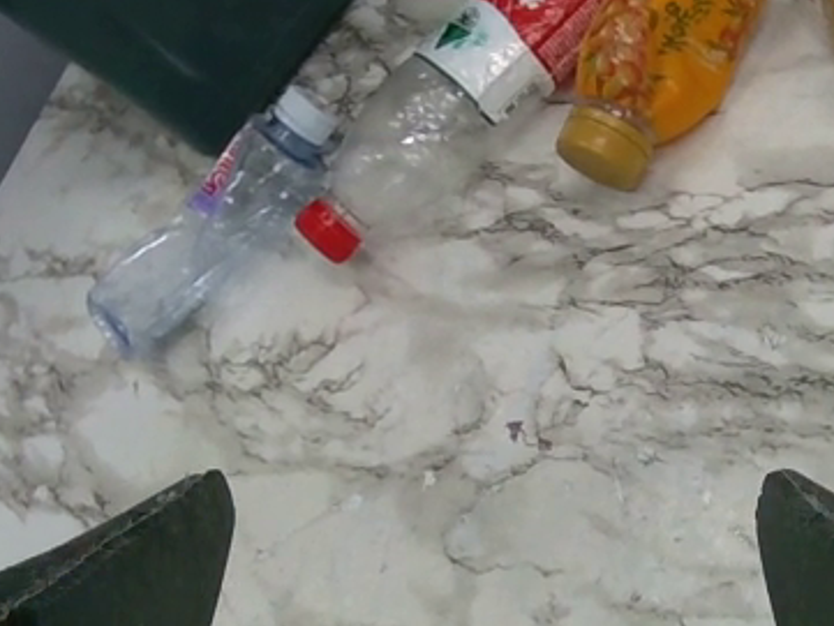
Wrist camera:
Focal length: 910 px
**relative to the gold cap seen at (601, 146), is the red cap seen at (324, 227) left or right in the picture?**
left

**Will the fingertips go beyond the gold cap seen at (601, 146) if the gripper is pushed forward 40 cm? Yes or no?**
yes

**Can you tell me whether moving the gripper 40 cm forward would bring its fingertips beyond the red cap seen at (324, 227)? Yes or no?**
yes

